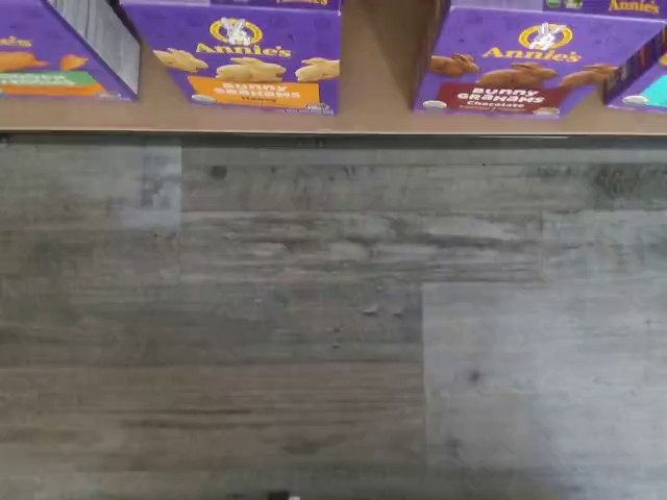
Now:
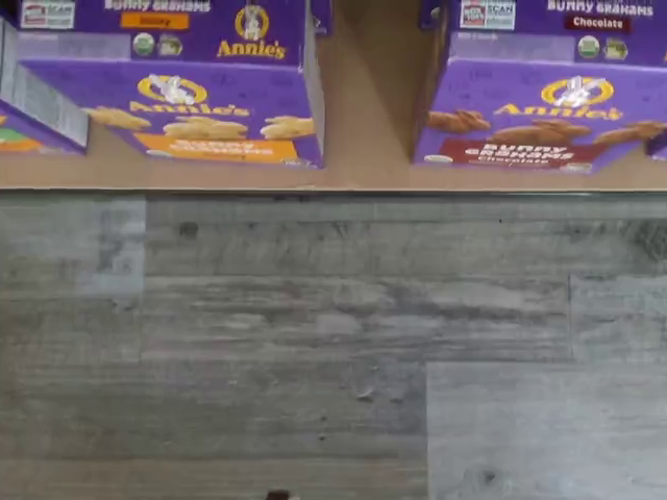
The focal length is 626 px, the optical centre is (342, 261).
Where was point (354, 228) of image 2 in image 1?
[361, 171]
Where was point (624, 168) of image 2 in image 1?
[586, 115]
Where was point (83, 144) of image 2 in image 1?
[135, 91]
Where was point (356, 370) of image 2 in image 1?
[363, 290]
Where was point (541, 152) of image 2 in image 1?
[518, 96]
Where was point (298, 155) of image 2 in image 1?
[320, 99]
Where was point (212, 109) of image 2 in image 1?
[262, 51]
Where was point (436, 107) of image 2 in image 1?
[437, 52]
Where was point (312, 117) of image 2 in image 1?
[339, 59]
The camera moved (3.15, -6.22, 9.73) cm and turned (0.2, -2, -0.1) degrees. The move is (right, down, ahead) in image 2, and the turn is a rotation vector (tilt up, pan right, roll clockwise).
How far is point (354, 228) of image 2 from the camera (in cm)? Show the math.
In image 1: (361, 171)
Lens distortion: small
Corrected for the turn = (361, 171) rotated by (-0.2, 2, 0.1) degrees = (383, 173)
Disparity in y = 173 − 228 = -55 px
Pixels from centre = 173 − 261 = -88 px
Depth = (focal length × move down − pixels from centre × move ahead) / disparity = (626 × (-6.22) − (-88) × 9.73) / (-55) = (-3893.72 − (-856.24)) / (-55) = -3037.48 / (-55) = 55.2 cm
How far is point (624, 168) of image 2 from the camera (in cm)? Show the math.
In image 1: (586, 115)
Lens distortion: small
Corrected for the turn = (586, 115) rotated by (-0.2, 2, 0.1) degrees = (612, 116)
Disparity in y = 116 − 168 = -52 px
Pixels from centre = 116 − 261 = -145 px
Depth = (focal length × move down − pixels from centre × move ahead) / disparity = (626 × (-6.22) − (-145) × 9.73) / (-52) = (-3893.72 − (-1410.85)) / (-52) = -2482.87 / (-52) = 47.7 cm
